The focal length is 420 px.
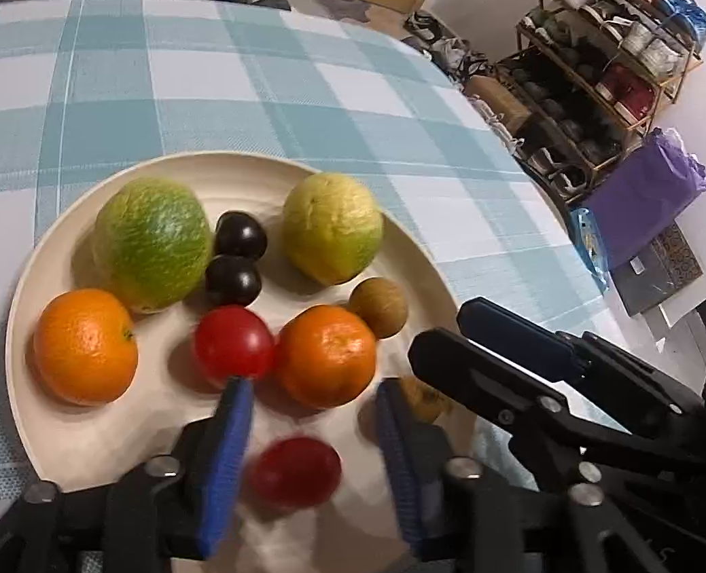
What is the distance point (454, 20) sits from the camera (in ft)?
6.872

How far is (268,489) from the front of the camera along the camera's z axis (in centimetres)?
13.3

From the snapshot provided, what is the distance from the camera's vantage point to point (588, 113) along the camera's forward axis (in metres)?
1.487

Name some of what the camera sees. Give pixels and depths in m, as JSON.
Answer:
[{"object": "blurred red tomato", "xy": [295, 470], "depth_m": 0.134}, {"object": "shoe rack", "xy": [604, 57], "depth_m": 1.336}, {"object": "cream plate", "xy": [87, 437], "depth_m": 0.131}]

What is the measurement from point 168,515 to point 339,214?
0.151 m

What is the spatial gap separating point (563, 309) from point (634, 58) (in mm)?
1495

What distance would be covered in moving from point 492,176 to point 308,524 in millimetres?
357

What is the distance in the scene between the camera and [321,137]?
0.301m

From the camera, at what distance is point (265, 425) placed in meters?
0.170

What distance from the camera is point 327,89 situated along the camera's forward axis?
349 millimetres

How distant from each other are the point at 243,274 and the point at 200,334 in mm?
34

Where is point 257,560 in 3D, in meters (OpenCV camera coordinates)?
(-0.034, 0.105, 0.132)

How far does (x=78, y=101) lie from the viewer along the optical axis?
22.0 centimetres

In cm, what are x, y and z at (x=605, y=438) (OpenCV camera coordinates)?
(9.6, 5.7, 12.9)

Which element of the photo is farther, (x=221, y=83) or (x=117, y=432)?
(x=221, y=83)

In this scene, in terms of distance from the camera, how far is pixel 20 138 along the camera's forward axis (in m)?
0.185

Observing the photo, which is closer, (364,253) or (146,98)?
(364,253)

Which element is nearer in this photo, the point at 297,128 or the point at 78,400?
the point at 78,400
